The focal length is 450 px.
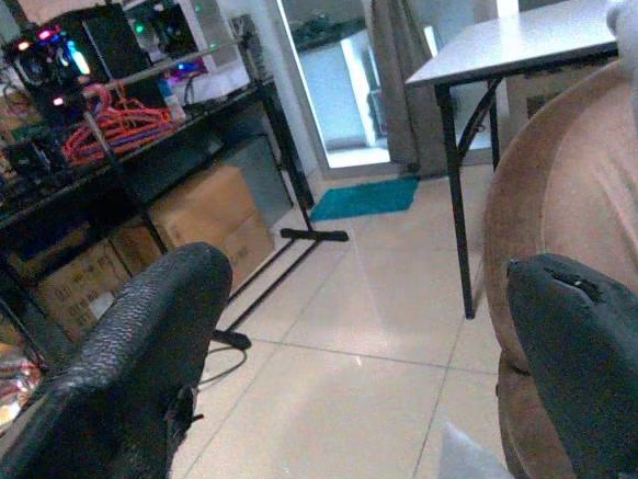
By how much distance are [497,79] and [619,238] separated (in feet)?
1.66

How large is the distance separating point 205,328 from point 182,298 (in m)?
0.01

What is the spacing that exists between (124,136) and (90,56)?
0.26 metres

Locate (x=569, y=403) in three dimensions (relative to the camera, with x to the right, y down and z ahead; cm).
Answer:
(4.3, 2.9, 7.6)

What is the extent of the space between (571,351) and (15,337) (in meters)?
1.43

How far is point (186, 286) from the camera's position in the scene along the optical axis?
78mm

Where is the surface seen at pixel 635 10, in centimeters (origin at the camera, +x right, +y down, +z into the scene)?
(25.6, -18.5, 35.1)

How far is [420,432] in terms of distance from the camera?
1010mm

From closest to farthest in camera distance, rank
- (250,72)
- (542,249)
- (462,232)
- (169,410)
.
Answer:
(169,410)
(542,249)
(462,232)
(250,72)

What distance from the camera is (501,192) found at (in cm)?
61.5

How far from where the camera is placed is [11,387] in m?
1.13

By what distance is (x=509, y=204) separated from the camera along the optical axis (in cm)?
59.7

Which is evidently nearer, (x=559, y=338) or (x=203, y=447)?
(x=559, y=338)

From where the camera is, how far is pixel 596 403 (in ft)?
0.23

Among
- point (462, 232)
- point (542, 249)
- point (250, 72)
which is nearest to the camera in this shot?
point (542, 249)

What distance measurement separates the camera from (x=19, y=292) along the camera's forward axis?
115.4 cm

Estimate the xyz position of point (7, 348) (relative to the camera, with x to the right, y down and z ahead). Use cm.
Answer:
(-82.4, 28.7, 119.5)

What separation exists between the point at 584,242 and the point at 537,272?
0.59 metres

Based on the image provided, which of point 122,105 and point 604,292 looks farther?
point 122,105

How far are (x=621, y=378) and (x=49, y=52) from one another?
69.30 inches

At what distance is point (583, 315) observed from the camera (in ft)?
0.23

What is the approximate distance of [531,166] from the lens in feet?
2.01

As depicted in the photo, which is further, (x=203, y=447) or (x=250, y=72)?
(x=250, y=72)
